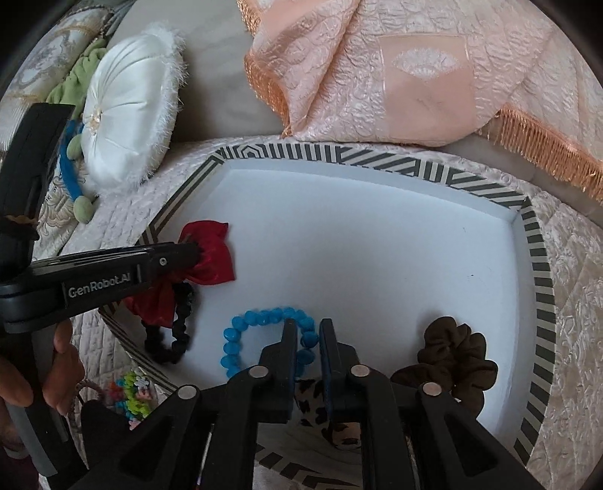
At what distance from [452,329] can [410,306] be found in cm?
3.5

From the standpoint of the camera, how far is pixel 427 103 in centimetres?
17.0

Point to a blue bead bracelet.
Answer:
(237, 330)

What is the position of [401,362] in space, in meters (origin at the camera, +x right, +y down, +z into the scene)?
(0.058, 0.056, 0.121)

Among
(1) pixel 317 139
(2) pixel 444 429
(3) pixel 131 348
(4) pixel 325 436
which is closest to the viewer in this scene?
(2) pixel 444 429

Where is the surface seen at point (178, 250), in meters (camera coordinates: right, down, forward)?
(-0.090, -0.012, 0.151)

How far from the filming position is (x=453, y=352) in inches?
3.91

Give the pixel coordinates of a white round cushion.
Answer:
(127, 112)

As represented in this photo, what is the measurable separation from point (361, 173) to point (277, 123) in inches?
8.81

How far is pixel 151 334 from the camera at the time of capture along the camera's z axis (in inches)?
6.14

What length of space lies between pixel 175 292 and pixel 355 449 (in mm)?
162

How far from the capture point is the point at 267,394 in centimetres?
7.2

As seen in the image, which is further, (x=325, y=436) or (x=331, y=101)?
(x=331, y=101)

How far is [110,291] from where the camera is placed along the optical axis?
103 mm

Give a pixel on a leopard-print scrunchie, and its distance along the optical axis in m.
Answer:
(312, 403), 0.099 m

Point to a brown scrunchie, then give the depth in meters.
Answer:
[452,354], 0.099 meters

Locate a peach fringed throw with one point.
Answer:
(396, 75)

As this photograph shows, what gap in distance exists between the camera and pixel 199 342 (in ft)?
0.496

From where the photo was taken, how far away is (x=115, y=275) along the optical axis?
10.6cm

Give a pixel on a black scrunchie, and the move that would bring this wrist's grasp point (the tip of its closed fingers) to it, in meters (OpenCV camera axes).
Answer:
[176,332], offset (-0.091, 0.010, 0.015)

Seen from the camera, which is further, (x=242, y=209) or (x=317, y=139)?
(x=317, y=139)

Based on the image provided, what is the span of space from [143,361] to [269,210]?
16.5 centimetres

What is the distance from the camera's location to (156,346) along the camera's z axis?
0.149 metres
